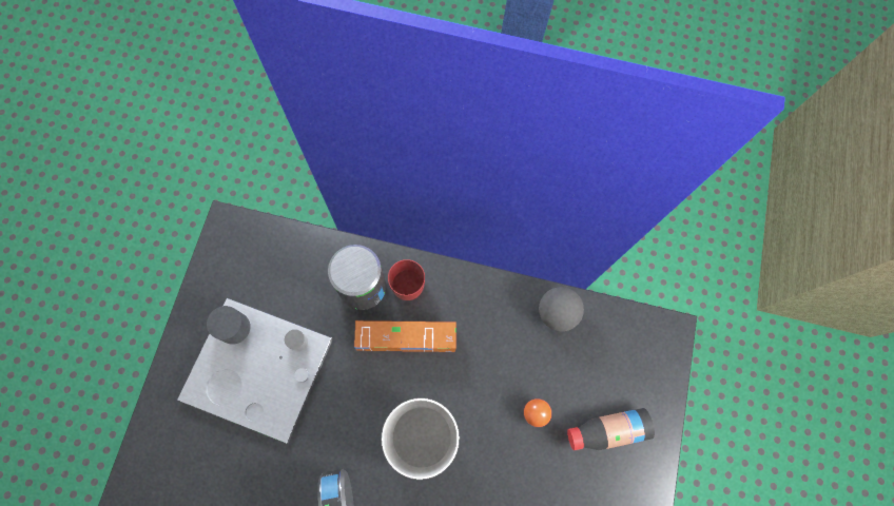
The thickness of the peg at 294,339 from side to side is 0.029 m.
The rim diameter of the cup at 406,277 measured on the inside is 0.053 m.
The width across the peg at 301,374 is 0.019 m.
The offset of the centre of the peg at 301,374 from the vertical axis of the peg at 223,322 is 0.128 m.
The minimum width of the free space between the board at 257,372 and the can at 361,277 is 0.055 m.
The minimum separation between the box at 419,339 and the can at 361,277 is 0.023 m.
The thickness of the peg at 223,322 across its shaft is 0.049 m.
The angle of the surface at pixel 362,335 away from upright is 90 deg.
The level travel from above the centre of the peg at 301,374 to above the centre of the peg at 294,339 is 0.051 m.
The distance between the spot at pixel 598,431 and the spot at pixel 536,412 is 0.090 m.
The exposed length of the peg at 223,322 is 0.047 m.
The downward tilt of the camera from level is 74 deg.
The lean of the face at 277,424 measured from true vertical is 90 deg.
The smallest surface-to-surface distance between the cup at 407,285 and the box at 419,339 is 0.037 m.
